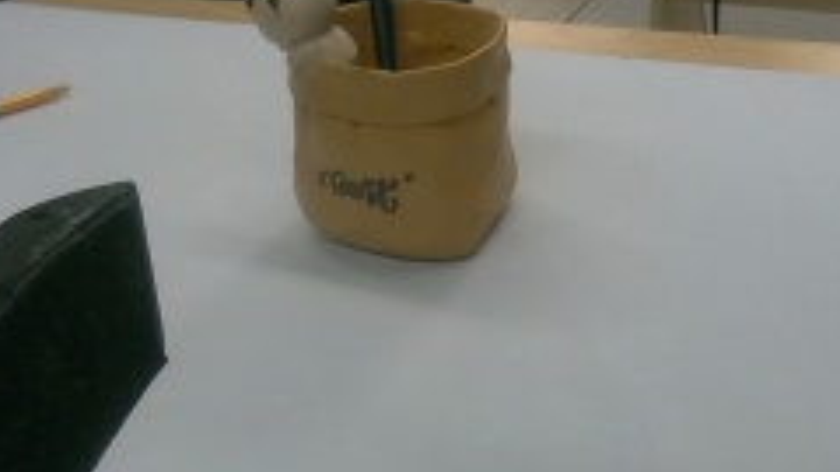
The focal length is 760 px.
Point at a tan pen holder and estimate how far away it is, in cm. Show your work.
Location: (404, 159)
Endpoints: (297, 132), (507, 125)
Span in pixels = sqrt((507 - 297)^2 + (132 - 125)^2) = 210 px
Physical span ≈ 7.5 cm
Distance from the camera = focal length * physical span / span in pixels = 760 * 7.5 / 210 = 27.1 cm
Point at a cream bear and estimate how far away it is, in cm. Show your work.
Location: (292, 5)
Endpoints: (257, 27), (337, 4)
Span in pixels = sqrt((337 - 257)^2 + (27 - 4)^2) = 83 px
Physical span ≈ 2.7 cm
Distance from the camera = focal length * physical span / span in pixels = 760 * 2.7 / 83 = 24.7 cm
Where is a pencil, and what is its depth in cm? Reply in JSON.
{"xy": [29, 99], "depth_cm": 43.0}
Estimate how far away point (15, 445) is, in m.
0.065
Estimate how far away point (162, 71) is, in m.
0.465
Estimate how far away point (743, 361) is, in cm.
22.7
